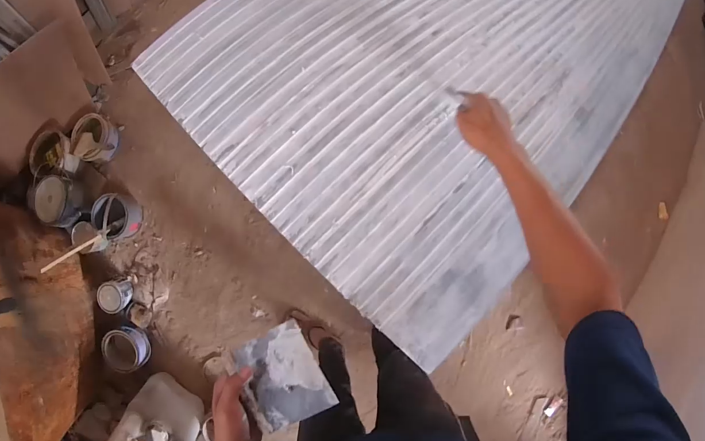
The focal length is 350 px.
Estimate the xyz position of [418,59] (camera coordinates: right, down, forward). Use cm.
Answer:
(10.7, -27.3, 54.4)

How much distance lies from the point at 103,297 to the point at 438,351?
1.132 meters

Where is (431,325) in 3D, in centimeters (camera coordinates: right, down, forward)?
(12.6, 17.0, 54.4)

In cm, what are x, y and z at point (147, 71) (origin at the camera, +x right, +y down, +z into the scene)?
(-33.5, -24.4, 46.7)

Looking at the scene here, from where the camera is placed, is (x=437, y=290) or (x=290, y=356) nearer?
(x=290, y=356)

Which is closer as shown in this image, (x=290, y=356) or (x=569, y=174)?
(x=290, y=356)

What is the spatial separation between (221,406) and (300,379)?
9.7 cm

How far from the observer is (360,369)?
1.371 metres

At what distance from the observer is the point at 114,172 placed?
1.149 meters

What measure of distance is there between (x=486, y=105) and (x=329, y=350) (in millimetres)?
930

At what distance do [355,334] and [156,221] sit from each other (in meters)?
0.901

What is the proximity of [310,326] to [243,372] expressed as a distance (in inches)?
35.66

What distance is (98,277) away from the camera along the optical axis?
3.386ft

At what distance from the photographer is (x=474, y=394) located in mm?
1360

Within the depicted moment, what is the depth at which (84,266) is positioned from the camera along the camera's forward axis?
1.010m

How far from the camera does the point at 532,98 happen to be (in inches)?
23.08

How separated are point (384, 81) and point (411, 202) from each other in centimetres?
19.9

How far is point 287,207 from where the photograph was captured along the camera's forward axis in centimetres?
50.6

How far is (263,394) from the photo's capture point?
1.192 feet

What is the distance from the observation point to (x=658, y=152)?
1.711m
